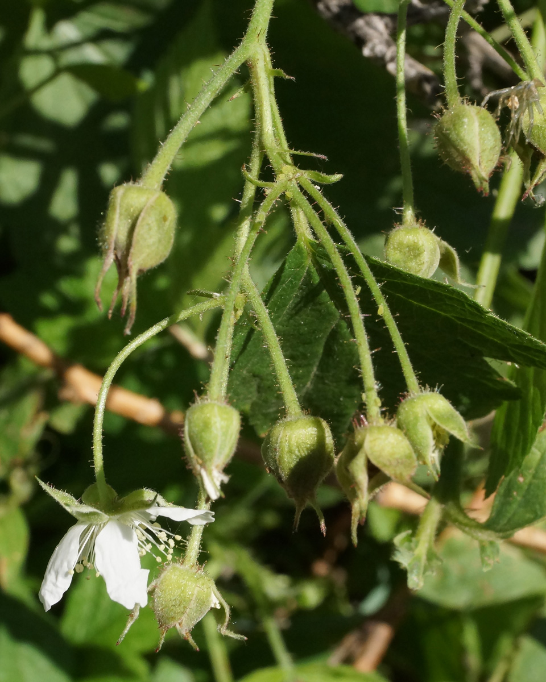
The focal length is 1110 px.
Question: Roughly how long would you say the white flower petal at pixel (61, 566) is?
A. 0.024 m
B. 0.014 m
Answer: B. 0.014 m

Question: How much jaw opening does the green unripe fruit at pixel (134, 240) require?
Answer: 0.010 m

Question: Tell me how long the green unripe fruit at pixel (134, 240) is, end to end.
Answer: 0.021 m

